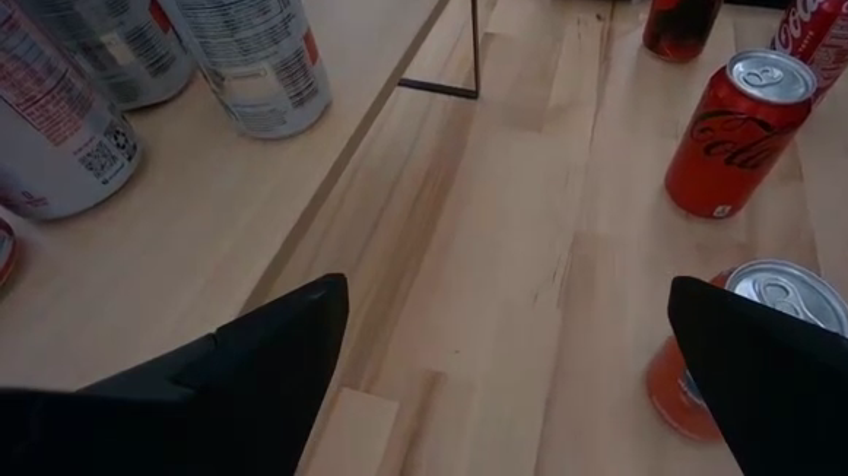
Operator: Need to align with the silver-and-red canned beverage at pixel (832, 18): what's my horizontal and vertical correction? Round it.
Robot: 28 cm right and 8 cm up
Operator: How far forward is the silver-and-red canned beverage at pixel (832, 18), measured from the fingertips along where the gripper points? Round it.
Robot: 31 cm
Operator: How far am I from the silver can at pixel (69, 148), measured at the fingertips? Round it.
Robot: 21 cm
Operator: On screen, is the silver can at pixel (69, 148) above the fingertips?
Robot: yes
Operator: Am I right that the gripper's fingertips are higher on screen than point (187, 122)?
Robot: no
